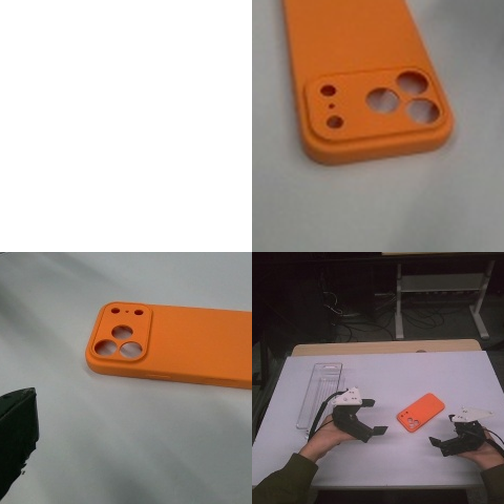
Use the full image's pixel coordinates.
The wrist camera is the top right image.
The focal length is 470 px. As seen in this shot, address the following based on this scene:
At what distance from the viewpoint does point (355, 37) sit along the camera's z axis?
0.261 metres

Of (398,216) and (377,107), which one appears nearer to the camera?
(398,216)

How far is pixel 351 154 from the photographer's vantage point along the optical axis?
0.219 metres

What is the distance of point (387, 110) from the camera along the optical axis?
23.5cm

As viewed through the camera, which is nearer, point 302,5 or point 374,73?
point 374,73

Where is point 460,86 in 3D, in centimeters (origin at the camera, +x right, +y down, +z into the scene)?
(4.7, -2.3, 26.1)

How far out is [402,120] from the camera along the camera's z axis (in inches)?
8.86

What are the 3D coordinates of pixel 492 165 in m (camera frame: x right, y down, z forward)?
(0.057, 0.019, 0.230)

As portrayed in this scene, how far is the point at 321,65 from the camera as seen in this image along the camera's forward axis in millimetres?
245

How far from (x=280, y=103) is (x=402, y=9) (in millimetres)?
97

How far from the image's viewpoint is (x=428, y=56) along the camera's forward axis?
0.843 ft

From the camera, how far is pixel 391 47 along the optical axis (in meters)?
0.259

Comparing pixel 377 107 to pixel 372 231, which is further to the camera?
pixel 377 107

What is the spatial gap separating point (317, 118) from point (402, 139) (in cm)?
4.1

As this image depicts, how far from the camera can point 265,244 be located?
7.76 inches

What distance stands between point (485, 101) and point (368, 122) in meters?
0.074

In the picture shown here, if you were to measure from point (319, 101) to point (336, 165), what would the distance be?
0.105 ft
